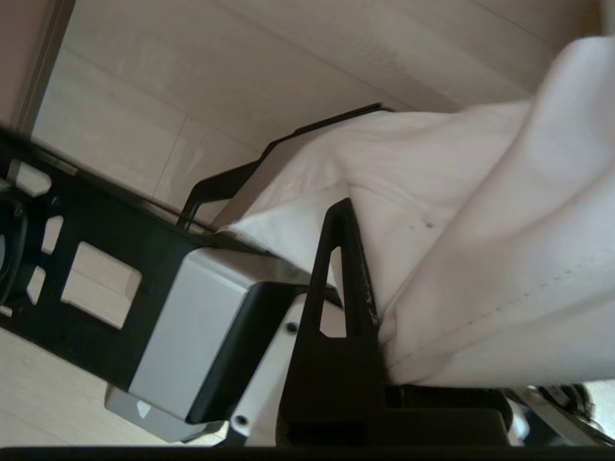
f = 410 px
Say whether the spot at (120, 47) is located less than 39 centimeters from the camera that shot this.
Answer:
no
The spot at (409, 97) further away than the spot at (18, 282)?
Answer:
yes
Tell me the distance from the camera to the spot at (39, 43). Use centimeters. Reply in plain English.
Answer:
Roughly 78.5 centimeters from the viewpoint.
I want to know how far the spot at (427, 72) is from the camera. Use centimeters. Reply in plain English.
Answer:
The camera is 70.0 centimeters from the spot at (427, 72).
